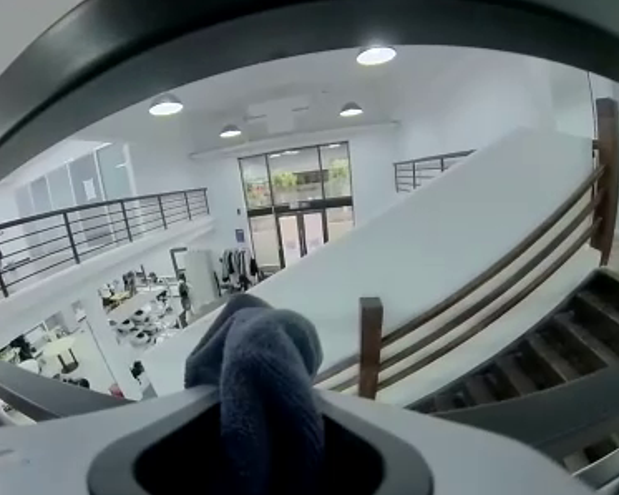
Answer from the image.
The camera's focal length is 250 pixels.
Query: Is point [399, 186] in front of point [143, 304], as seen from the camera?
Result: No.
Query: Camera-wise, point [208, 155] or point [349, 112], which is closer?
Result: point [349, 112]
Query: Of point [251, 105] and point [359, 334], which lies nearer to the camera?
Result: point [359, 334]
Query: From this vantage point, how far off is point [279, 196] in meters? No need to be exact.
Result: 7.9
Query: Checking: how far is point [349, 112] from point [208, 155] in meters? No need to be exact.
Result: 4.3
Query: How far is point [251, 105] away from point [143, 304] in meters? No need to be exact.
Result: 5.0
